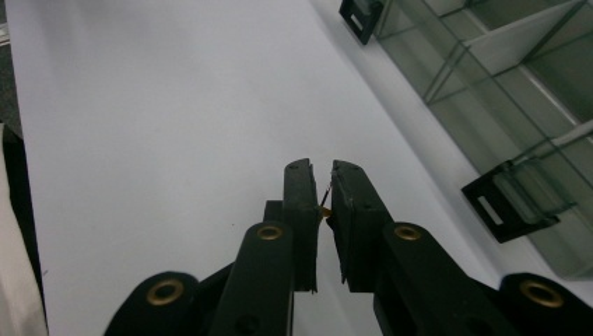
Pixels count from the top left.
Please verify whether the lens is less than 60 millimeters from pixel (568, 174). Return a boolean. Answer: false
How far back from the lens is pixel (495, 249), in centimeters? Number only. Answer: 12.9
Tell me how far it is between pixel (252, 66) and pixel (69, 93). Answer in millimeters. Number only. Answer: 99
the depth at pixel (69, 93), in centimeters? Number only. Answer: 16.2
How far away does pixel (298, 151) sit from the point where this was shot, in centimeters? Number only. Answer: 14.7
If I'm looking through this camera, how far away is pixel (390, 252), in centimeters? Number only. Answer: 6.5
